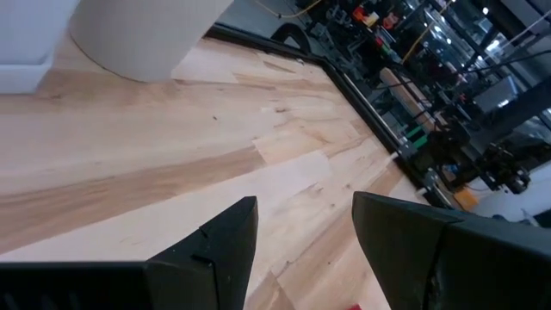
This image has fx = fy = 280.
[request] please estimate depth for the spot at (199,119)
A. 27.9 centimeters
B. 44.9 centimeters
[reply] A.
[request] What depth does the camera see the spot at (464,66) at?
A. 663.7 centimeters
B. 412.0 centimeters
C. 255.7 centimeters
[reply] C.
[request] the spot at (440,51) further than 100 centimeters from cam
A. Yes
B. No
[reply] A.
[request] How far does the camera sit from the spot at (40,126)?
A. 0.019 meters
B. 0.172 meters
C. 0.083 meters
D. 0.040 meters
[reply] B.
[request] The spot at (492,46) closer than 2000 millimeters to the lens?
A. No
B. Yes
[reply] A.
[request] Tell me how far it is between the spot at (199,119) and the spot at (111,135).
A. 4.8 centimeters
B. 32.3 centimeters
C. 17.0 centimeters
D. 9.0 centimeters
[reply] D.
